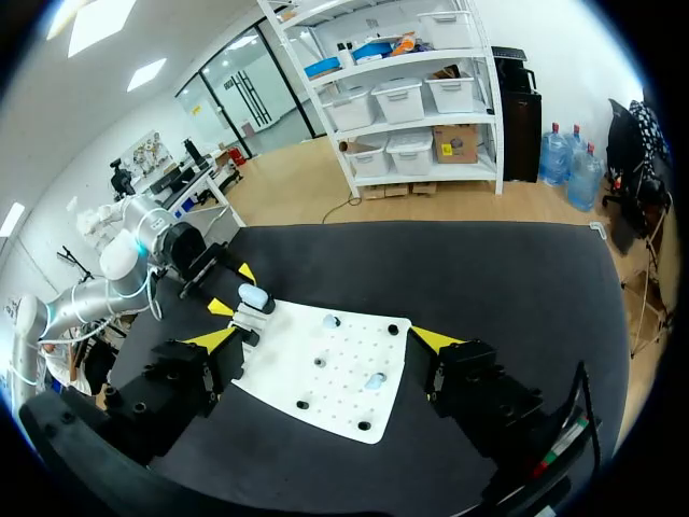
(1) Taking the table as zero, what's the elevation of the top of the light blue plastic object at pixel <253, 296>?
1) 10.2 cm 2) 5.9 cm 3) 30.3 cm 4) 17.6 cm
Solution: 2
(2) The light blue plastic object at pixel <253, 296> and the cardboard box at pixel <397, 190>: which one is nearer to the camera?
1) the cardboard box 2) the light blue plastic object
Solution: 2
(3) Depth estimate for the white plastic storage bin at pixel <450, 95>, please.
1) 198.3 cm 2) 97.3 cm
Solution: 2
